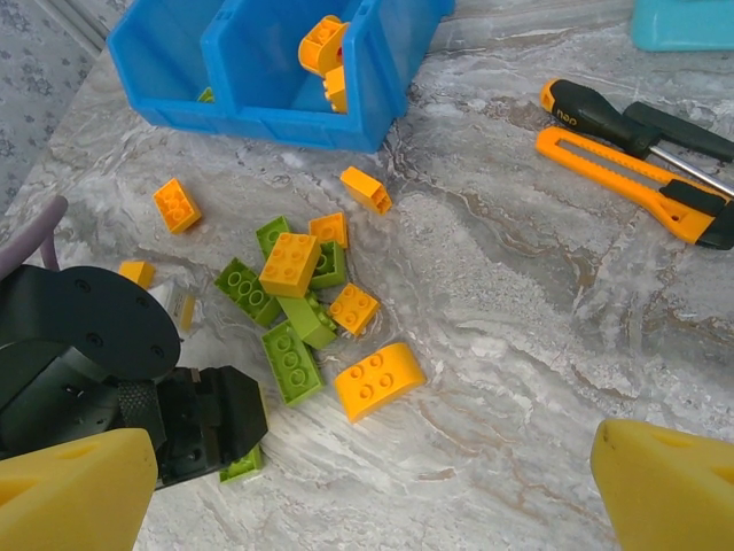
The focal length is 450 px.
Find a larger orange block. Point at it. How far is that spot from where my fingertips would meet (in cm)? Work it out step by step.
Where the fingertips would meet: at (373, 445), depth ≈ 9.3 cm
Larger orange block: at (375, 381), depth ≈ 31.2 cm
Forward = object depth − fingertip depth = 31.2 − 9.3 = 21.9 cm
Right of the fingertips ≈ 0.4 cm
Down from the fingertips ≈ 3.8 cm
Total distance = √(forward² + right² + down²) = √(21.9² + 0.4² + 3.8²) = 22.2 cm
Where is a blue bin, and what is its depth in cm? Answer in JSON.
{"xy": [174, 48], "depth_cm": 51.5}
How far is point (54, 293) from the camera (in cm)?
16.4
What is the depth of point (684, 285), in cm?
28.8
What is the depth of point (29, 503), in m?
0.063
